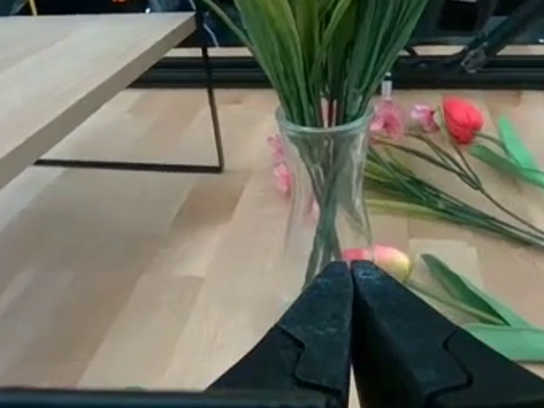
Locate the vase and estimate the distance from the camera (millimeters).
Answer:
(326, 176), 232 millimeters

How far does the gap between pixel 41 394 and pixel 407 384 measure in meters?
0.04

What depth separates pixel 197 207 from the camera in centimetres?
44.8

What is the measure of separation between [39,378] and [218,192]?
0.21 metres

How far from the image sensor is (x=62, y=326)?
33.8 centimetres

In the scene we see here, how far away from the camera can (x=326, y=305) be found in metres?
0.08

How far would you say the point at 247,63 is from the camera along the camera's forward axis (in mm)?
712

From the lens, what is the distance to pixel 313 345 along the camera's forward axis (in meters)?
0.07

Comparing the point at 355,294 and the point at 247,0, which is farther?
the point at 247,0

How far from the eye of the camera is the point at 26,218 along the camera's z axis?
1.479ft

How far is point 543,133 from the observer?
1.699ft

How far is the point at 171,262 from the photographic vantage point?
0.39 m

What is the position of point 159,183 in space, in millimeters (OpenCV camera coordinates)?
(-105, -20, 487)

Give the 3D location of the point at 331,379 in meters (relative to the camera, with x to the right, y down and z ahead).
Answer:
(0.007, 0.020, 0.061)

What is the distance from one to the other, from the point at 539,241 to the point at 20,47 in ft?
1.29

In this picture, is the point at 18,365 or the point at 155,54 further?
the point at 155,54

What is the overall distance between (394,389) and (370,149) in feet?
1.29

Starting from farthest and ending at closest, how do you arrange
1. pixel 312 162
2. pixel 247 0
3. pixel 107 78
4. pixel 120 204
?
pixel 120 204 → pixel 107 78 → pixel 312 162 → pixel 247 0
